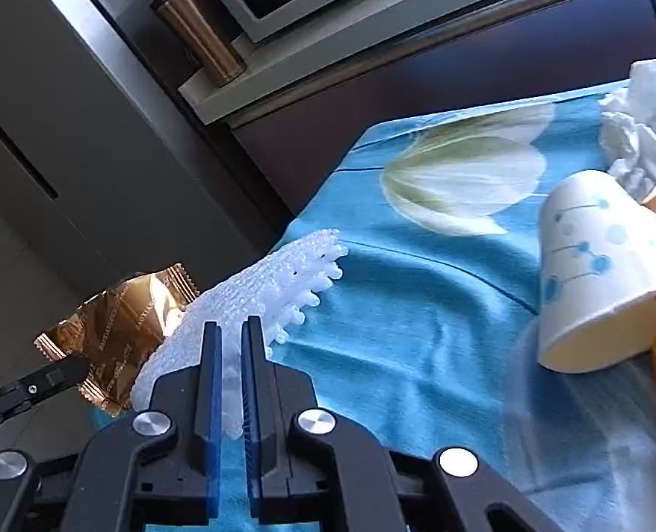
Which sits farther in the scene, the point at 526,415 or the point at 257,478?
the point at 526,415

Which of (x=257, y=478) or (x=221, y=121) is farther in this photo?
(x=221, y=121)

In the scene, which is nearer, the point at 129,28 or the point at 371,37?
the point at 371,37

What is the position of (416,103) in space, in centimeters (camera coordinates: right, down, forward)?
(13.3, -22.6, 61.9)

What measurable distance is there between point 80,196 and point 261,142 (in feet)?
1.609

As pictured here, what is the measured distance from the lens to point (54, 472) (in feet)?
0.218

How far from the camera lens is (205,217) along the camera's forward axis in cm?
83.6

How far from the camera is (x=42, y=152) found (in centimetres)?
86.0

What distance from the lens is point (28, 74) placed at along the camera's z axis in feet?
2.251

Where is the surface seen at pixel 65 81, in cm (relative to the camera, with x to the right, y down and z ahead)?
(-45.9, -33.0, 67.2)

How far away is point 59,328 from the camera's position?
248 mm

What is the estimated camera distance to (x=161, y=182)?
2.633ft

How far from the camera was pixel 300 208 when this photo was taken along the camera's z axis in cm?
86.4

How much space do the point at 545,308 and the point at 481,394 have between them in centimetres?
5.3

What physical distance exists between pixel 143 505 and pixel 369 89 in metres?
0.639

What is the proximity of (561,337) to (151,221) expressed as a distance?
884 mm

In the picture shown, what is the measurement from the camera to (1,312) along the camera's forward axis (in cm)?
119.9

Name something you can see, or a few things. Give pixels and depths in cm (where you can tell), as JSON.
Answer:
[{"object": "crumpled tissue", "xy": [642, 132]}, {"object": "tipped paper cup", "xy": [605, 281], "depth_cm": 16.2}]
